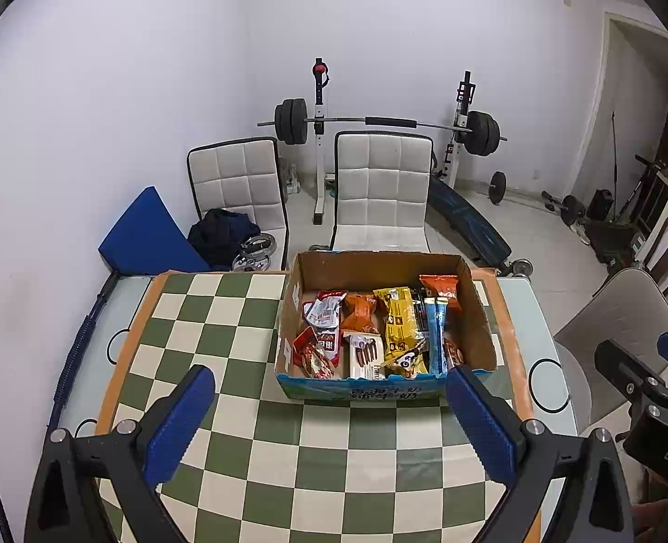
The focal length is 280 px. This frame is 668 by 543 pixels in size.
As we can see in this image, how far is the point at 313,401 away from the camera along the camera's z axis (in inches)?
17.95

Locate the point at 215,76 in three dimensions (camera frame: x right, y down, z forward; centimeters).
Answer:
(-61.8, -104.2, 114.6)

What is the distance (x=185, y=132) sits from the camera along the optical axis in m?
0.99

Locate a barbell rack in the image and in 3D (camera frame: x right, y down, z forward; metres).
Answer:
(386, 122), at (0.348, -0.979, 1.656)

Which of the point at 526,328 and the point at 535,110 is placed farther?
the point at 535,110

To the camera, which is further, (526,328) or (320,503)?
(526,328)

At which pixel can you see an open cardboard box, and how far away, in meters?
(373, 265), 0.563 meters

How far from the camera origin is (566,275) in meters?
1.63

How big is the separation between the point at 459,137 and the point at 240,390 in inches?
80.67

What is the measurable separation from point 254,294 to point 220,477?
39.5 cm

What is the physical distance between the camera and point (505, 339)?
522mm

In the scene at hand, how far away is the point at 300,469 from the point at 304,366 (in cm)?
18.4

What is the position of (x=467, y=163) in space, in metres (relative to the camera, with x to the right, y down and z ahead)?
(1.184, -0.969, 2.188)

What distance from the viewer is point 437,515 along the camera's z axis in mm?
302

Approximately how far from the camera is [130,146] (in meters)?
0.68

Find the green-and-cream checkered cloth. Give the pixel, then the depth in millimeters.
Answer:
[281,454], 389 millimeters

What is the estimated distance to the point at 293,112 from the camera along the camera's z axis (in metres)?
1.56

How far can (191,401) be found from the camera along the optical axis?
0.09m

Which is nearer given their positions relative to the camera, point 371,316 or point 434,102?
point 371,316

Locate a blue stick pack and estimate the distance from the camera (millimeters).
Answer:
[435, 335], 461 millimeters

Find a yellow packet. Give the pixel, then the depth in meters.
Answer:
(399, 321), 0.514 meters

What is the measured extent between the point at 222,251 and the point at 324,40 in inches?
64.73
